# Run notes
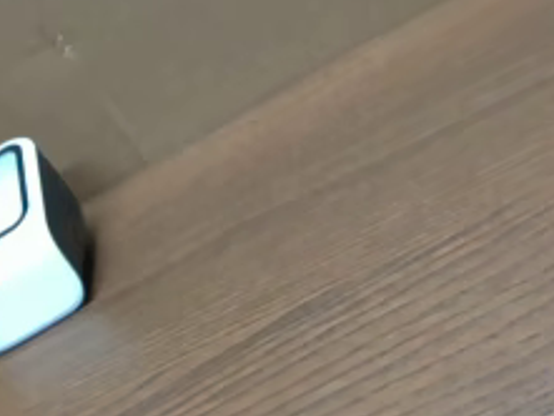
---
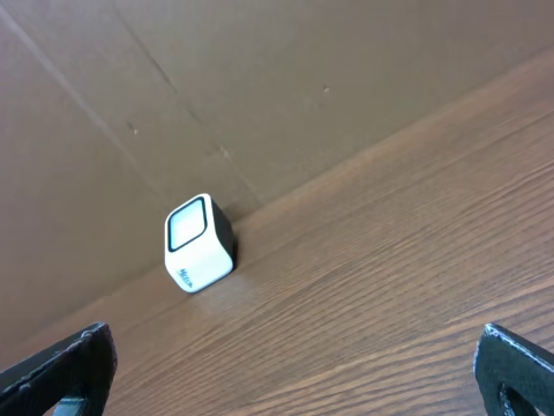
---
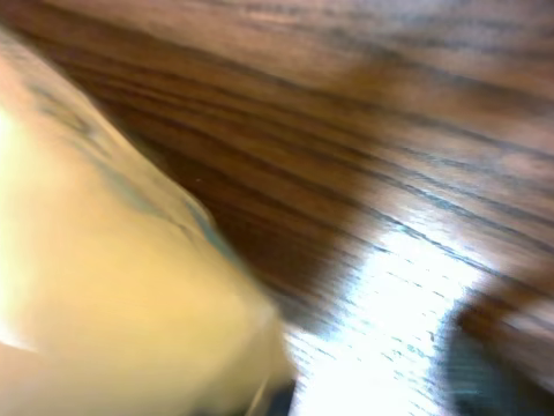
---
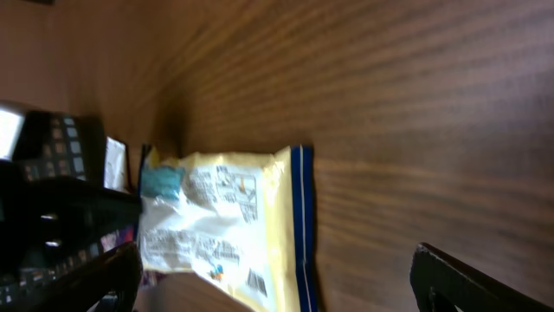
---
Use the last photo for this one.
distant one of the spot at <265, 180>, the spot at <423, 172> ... the spot at <265, 180>
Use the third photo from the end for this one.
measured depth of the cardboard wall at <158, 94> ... 585 millimetres
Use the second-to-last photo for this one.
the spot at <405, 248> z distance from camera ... 90 millimetres
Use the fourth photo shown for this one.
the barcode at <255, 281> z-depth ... 211 millimetres
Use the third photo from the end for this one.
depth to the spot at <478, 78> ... 539 millimetres
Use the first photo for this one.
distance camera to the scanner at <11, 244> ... 509 millimetres
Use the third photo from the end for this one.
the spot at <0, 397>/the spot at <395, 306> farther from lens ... the spot at <395, 306>
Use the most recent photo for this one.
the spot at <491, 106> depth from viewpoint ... 117 millimetres
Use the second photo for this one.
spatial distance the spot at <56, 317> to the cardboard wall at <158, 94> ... 574 millimetres
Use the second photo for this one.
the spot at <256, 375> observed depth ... 351 millimetres
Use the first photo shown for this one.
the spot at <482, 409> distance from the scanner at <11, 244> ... 319 millimetres
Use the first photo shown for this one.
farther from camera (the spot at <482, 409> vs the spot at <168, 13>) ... the spot at <168, 13>
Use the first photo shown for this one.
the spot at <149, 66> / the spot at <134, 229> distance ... 128 millimetres
